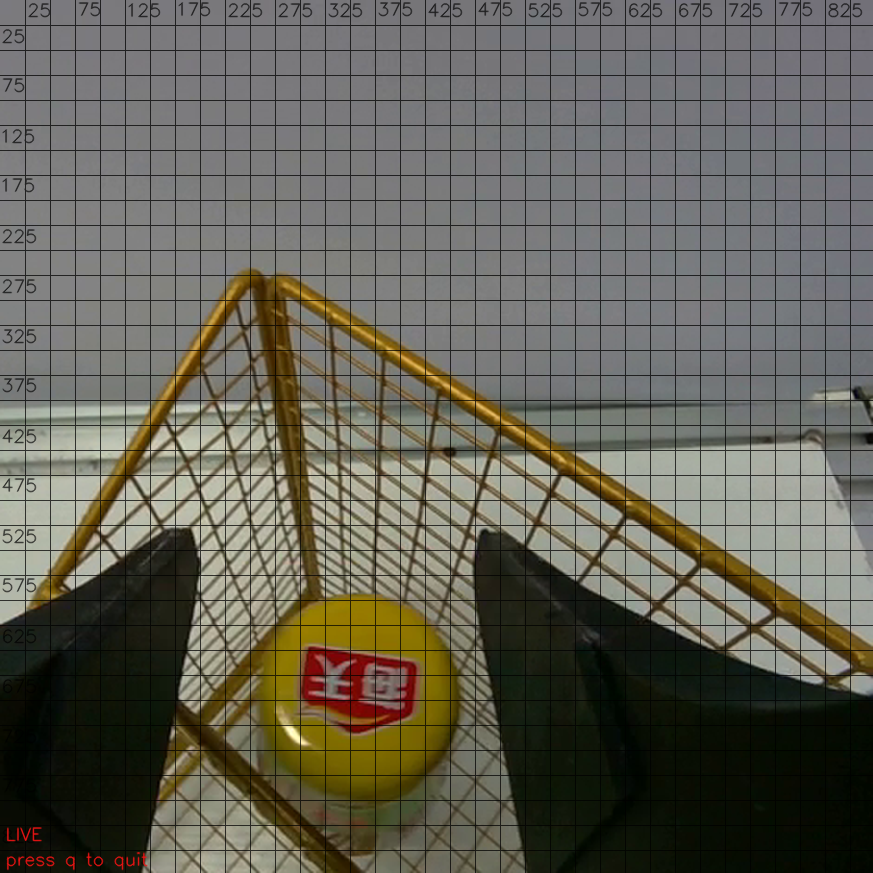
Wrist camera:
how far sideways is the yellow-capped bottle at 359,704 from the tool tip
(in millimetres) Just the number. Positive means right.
5
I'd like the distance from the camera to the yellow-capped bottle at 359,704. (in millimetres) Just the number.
114
